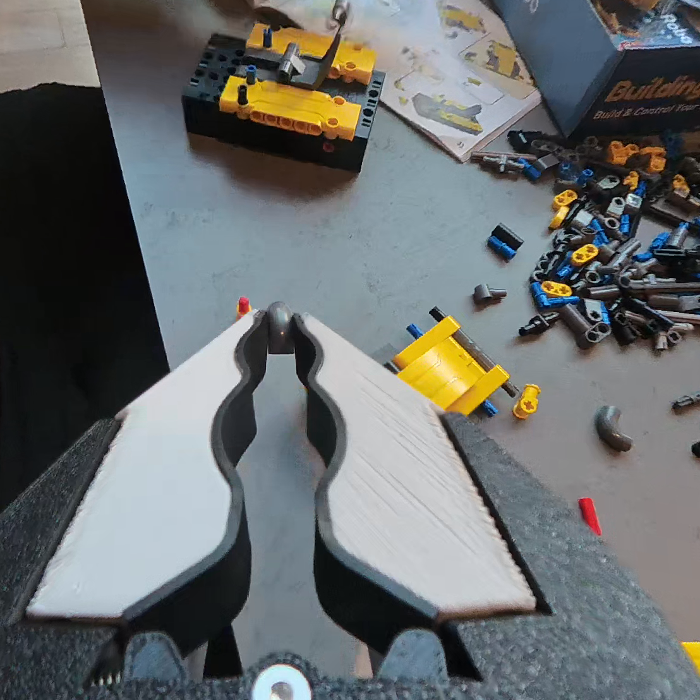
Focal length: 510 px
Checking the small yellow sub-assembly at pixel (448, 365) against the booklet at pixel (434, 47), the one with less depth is the small yellow sub-assembly.
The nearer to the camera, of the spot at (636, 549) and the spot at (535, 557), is the spot at (535, 557).
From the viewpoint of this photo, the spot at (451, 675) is 6.2 centimeters away.
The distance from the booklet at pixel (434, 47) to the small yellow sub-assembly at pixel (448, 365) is 24.5 centimeters.
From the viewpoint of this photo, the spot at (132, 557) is 6.5 centimeters away.
